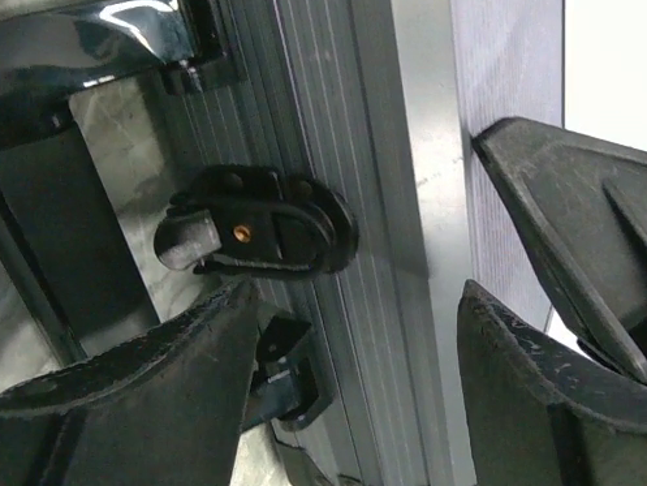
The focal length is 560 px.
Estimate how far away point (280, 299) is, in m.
0.190
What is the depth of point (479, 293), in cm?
12.8
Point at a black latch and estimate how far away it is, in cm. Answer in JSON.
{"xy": [257, 223], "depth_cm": 16.3}
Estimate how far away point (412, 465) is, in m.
0.207
